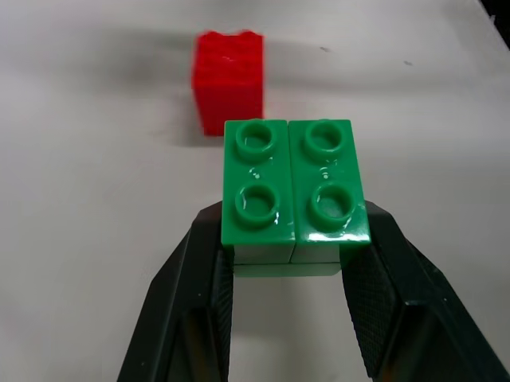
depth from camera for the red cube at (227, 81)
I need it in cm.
13 centimeters
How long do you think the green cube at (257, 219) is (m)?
0.04 meters
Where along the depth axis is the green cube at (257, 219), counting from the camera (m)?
0.07 meters
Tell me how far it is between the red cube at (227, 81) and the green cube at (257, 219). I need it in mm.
77 millimeters
